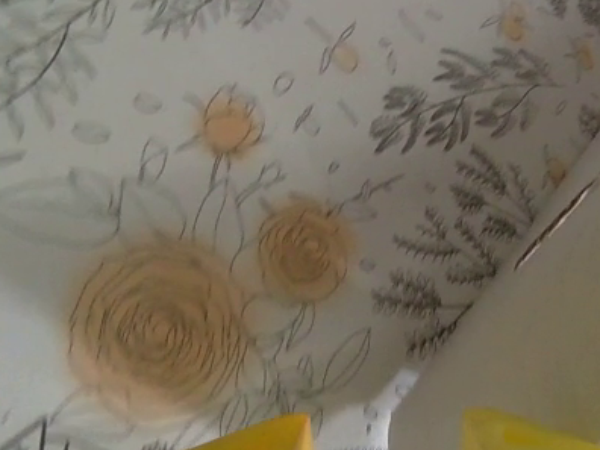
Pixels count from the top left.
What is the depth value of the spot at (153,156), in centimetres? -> 14.7 cm
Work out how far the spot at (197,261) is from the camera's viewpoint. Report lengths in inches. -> 5.7 in
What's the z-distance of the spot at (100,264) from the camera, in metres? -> 0.136 m
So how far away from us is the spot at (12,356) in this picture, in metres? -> 0.124 m
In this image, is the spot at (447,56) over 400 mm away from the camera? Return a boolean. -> false
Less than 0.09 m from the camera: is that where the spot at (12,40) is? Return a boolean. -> false
